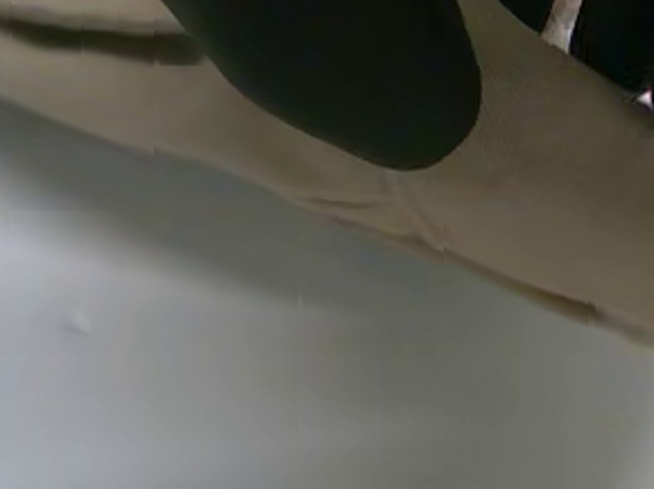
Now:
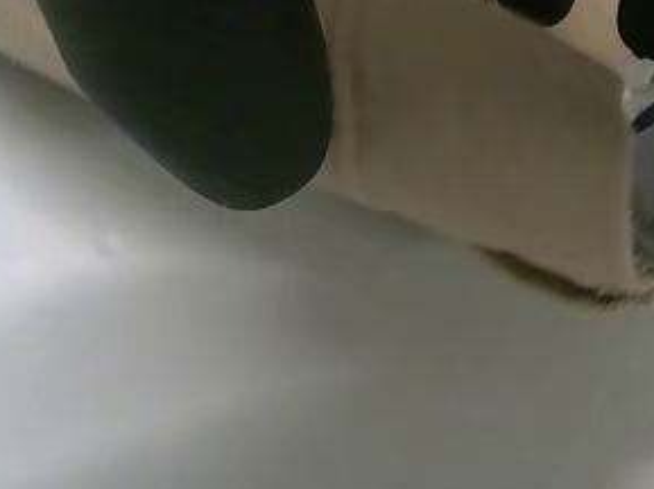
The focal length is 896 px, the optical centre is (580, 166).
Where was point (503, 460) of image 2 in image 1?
out of view
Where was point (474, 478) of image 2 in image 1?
out of view
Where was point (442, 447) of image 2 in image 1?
out of view
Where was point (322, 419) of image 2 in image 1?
out of view
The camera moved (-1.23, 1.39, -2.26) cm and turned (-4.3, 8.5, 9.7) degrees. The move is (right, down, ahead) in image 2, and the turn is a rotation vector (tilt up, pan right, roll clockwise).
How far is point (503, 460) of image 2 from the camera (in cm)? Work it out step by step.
In image 1: out of view, so can't triangulate
Depth: about 15.9 cm
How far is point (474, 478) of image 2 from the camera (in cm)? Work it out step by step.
In image 1: out of view, so can't triangulate
Depth: about 15.5 cm
